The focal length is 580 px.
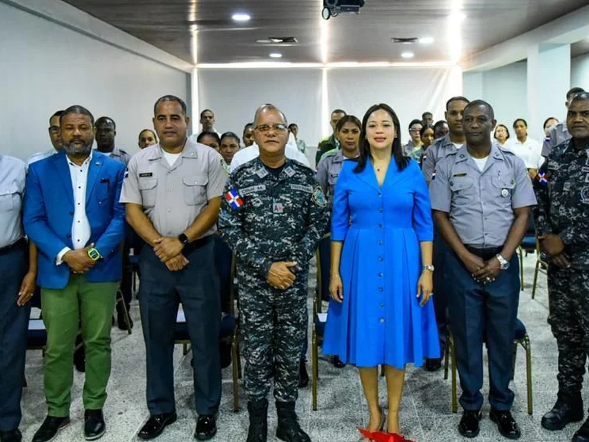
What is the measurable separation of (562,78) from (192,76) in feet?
25.1

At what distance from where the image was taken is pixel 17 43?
19.2ft

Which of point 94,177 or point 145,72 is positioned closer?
point 94,177

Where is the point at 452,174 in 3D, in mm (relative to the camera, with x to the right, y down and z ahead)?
(820, -240, 2985)

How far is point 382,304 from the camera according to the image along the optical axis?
277cm

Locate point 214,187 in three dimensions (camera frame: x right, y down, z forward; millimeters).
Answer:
(-413, -175, 3050)

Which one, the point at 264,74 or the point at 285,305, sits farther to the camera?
the point at 264,74

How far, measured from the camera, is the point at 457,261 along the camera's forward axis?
297 cm

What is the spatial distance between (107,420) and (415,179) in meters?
2.18

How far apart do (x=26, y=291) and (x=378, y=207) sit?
73.1 inches

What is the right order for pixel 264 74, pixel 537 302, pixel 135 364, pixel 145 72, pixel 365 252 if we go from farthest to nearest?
pixel 264 74 → pixel 145 72 → pixel 537 302 → pixel 135 364 → pixel 365 252

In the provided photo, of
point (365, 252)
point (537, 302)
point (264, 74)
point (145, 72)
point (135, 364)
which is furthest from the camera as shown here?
point (264, 74)

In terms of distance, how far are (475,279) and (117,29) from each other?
7.08 metres

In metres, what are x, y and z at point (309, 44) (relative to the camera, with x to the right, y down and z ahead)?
(0.27, -3.07, 10.17)

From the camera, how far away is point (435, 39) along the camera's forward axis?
976 cm

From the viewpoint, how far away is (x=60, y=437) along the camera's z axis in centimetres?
313

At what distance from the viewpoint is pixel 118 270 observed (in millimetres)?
3155

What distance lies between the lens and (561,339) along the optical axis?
2.97m

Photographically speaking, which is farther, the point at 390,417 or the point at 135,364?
the point at 135,364

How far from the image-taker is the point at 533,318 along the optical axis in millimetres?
5024

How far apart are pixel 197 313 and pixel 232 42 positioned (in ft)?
25.0

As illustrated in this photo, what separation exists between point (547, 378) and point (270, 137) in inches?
96.2

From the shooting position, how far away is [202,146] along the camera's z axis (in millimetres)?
3159
